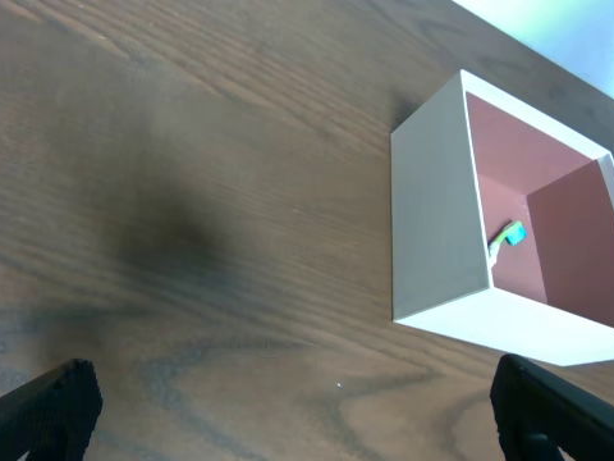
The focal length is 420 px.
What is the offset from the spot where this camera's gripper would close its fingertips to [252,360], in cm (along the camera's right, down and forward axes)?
(-2.8, 4.7, 16.3)

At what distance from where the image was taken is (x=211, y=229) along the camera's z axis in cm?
28.0

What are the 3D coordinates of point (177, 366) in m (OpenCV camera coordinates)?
(-0.075, 0.079, 0.235)

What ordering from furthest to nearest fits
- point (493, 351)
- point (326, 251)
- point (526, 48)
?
point (526, 48)
point (493, 351)
point (326, 251)

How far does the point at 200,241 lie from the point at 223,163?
6.6 cm

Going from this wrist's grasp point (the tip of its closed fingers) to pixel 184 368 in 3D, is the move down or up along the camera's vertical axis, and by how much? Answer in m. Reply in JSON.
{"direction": "down", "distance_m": 0.046}

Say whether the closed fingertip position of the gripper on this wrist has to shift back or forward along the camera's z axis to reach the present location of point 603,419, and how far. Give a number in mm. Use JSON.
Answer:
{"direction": "back", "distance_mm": 28}

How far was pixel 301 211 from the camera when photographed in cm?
32.2

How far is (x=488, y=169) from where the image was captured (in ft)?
1.445

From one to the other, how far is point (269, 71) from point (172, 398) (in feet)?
0.907

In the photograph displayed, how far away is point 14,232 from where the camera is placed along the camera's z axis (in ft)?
0.726

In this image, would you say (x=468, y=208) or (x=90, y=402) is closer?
(x=90, y=402)

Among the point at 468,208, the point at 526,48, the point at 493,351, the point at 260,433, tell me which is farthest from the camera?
the point at 526,48

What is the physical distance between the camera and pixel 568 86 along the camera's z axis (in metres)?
0.667

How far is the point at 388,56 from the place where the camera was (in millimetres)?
465

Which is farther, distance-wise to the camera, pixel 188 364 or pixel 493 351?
pixel 493 351

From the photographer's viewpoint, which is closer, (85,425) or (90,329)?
(85,425)

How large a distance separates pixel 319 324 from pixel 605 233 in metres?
0.284

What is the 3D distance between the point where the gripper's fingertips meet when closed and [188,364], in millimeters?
163

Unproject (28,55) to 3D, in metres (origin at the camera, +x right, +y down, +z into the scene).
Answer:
(-0.186, -0.117, 0.266)

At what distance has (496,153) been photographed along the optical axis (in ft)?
1.365

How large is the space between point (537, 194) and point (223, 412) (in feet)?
1.299

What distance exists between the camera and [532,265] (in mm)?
426

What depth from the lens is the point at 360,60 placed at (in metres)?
0.437

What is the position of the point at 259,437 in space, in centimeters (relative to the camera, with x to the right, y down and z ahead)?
(-2.8, 12.1, 24.2)

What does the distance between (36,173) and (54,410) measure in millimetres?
210

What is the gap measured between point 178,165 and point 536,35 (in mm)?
606
